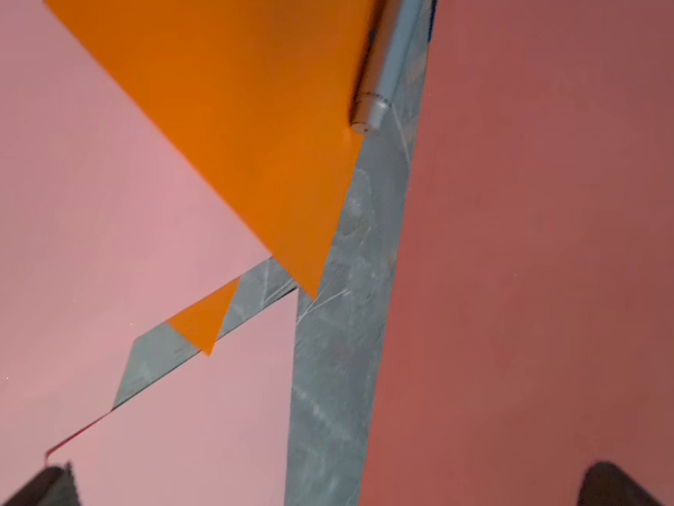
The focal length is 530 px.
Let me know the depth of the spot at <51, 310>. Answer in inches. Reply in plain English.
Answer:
Relative to the camera, the spot at <51, 310> sits at a depth of 7.9 inches.
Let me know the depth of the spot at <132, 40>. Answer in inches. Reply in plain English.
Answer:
Relative to the camera, the spot at <132, 40> sits at a depth of 8.3 inches.
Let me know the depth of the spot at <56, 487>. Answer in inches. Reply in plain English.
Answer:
Relative to the camera, the spot at <56, 487> sits at a depth of 3.6 inches.
